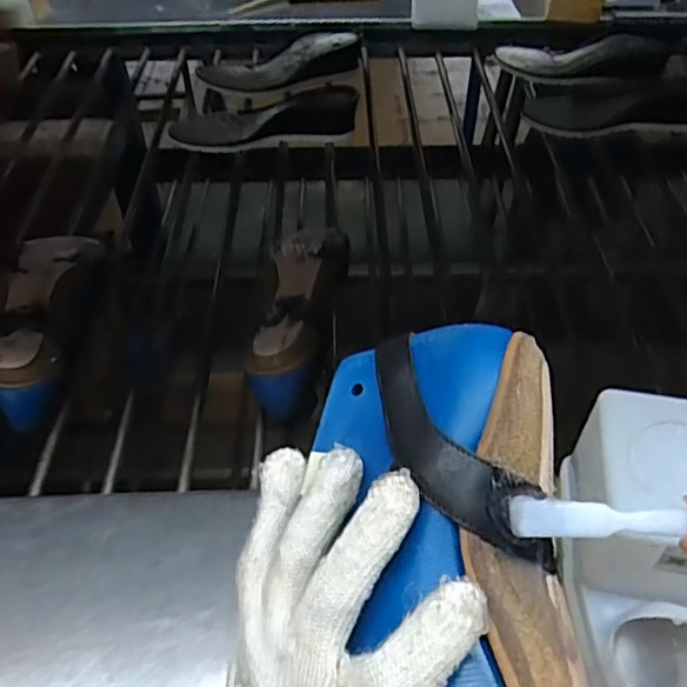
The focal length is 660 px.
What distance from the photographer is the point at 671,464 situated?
402mm

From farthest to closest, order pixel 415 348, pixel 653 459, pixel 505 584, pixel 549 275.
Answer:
pixel 549 275, pixel 653 459, pixel 415 348, pixel 505 584

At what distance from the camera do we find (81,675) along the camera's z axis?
42.1 centimetres

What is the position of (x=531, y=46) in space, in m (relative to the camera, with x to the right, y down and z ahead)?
(0.333, -0.527, 1.164)

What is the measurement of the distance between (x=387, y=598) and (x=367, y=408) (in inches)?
3.20

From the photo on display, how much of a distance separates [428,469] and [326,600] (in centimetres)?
6.2

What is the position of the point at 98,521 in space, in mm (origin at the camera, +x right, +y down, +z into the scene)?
(-186, 135, 498)

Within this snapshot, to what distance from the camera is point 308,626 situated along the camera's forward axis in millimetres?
240

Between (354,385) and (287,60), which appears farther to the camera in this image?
(287,60)

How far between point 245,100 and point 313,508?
934 mm

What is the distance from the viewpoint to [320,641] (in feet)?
0.778

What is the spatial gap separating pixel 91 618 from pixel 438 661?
31.8 cm

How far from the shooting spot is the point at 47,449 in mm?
604

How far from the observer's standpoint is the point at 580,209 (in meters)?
0.987

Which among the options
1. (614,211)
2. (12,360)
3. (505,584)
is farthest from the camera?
(614,211)

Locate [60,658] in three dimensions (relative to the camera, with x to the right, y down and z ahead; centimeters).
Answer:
(-18.5, 20.6, 42.8)

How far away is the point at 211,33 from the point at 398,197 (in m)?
0.465

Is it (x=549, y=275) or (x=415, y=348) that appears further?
(x=549, y=275)

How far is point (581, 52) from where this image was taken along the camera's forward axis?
109.9 centimetres

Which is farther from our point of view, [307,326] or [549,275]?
[549,275]

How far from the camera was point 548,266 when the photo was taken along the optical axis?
3.610ft

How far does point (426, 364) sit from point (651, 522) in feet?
0.349

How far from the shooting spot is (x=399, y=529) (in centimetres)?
24.4
